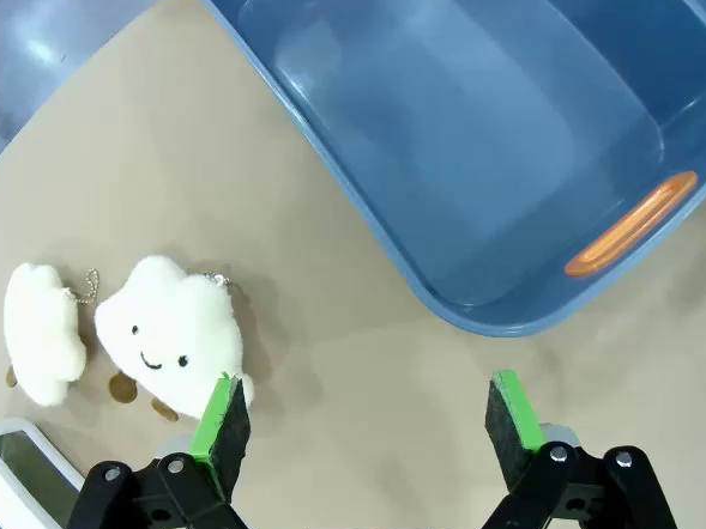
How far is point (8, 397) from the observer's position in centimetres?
27.3

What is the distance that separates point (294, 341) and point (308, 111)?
13.8 cm

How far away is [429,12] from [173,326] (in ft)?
0.812

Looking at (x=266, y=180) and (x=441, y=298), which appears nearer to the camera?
(x=441, y=298)

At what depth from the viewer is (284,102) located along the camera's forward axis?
0.157 m

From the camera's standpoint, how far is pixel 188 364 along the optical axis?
0.695 feet

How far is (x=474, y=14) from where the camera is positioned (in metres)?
0.244

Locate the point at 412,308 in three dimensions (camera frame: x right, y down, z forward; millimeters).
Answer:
(33, 24, 238)

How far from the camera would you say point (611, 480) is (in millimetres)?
77

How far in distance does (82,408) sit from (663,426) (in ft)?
1.288

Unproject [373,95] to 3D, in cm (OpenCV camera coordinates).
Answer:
(1.2, -10.2, 24.9)

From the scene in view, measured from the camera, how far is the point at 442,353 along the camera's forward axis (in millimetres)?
232

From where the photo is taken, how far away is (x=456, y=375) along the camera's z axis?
230 mm

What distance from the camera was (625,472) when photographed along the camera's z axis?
0.077 m

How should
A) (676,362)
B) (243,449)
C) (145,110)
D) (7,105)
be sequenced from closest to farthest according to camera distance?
(243,449) < (676,362) < (145,110) < (7,105)

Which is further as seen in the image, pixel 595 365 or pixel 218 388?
pixel 595 365

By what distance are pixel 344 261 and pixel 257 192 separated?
2.74 inches
